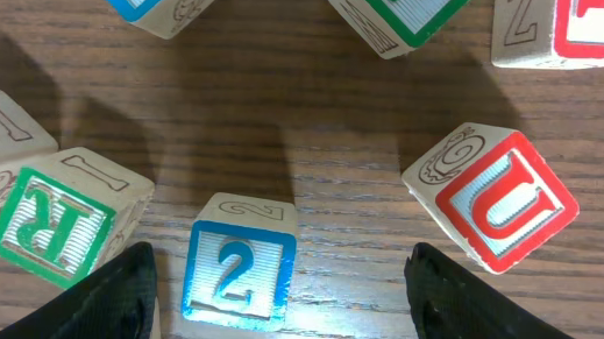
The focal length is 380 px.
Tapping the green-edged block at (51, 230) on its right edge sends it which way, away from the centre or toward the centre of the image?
away from the centre
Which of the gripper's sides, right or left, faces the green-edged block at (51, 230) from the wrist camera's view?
left
